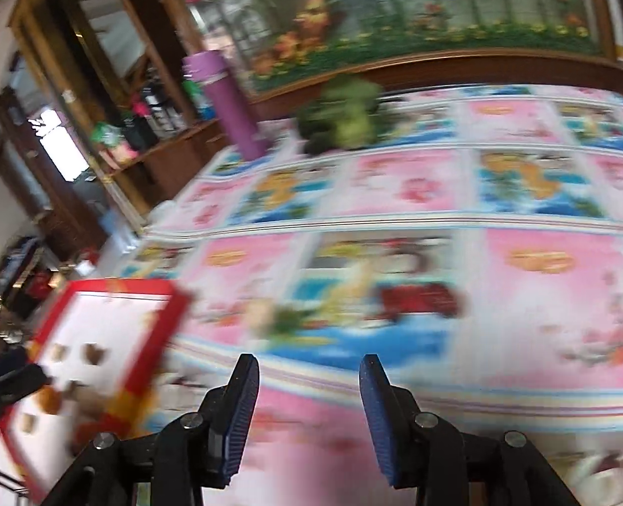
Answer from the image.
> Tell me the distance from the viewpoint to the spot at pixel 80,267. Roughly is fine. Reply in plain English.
The spot at pixel 80,267 is at a depth of 269cm.
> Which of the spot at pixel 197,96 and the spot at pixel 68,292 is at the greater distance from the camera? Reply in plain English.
Of the spot at pixel 197,96 and the spot at pixel 68,292, the more remote from the camera is the spot at pixel 197,96.
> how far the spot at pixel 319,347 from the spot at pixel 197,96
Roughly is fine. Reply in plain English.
Taking depth into account, the spot at pixel 319,347 and the spot at pixel 197,96 are 150cm apart.
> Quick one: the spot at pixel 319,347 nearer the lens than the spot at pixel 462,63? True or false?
True.
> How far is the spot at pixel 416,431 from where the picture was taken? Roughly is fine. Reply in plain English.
As far as I can tell, the spot at pixel 416,431 is 7cm from the camera.
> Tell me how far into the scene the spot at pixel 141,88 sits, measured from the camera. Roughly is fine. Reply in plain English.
The z-distance from the camera to the spot at pixel 141,88 is 149cm.
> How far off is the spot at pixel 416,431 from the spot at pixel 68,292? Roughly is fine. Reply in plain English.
The straight-line distance between the spot at pixel 68,292 and the spot at pixel 416,431 is 49cm.
